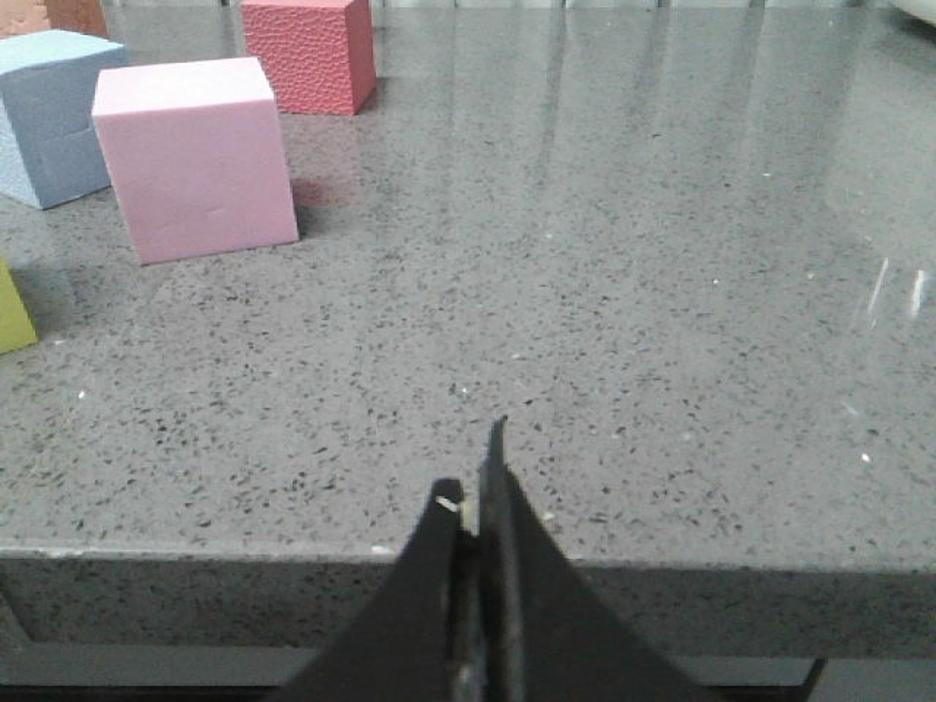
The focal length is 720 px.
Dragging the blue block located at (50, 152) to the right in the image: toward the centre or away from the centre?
Toward the centre.
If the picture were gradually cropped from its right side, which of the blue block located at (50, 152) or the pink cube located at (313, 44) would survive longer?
The blue block.
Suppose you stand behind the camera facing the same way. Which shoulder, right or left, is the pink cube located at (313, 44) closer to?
Left.
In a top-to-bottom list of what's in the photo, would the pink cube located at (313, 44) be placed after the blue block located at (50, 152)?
No.
